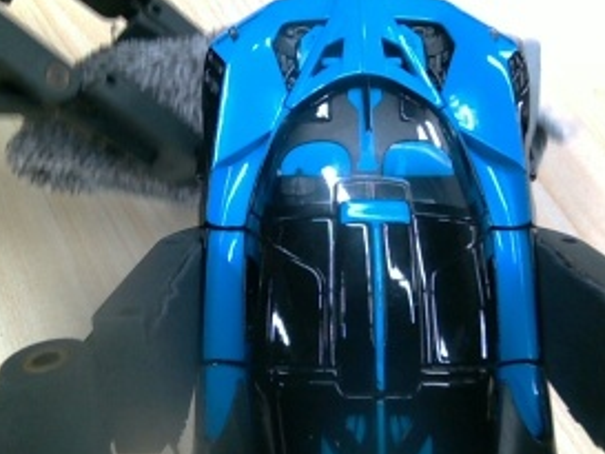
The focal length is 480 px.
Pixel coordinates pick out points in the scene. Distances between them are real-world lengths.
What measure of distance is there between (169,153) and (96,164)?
2.3 centimetres

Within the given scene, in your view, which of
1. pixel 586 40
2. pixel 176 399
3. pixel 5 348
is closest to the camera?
pixel 176 399

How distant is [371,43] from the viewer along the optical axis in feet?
0.289

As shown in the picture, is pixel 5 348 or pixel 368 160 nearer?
pixel 368 160

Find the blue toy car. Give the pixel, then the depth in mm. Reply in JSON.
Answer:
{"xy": [368, 240], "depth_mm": 77}

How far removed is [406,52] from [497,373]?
0.192 feet

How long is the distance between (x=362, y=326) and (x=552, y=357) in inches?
1.27

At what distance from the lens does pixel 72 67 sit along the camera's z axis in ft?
0.362

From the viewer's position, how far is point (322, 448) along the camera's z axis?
7.6cm

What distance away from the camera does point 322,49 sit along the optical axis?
0.291 ft

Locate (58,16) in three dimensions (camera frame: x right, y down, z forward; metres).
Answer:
(-0.115, -0.100, 0.231)

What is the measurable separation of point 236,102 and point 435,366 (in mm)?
56

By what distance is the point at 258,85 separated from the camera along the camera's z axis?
0.086m

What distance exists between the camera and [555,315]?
0.076 meters

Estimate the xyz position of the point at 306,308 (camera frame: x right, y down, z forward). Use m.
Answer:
(0.001, 0.013, 0.077)

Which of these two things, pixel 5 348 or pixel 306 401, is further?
pixel 5 348

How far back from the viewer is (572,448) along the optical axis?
16.2 centimetres

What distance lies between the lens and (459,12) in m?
0.090
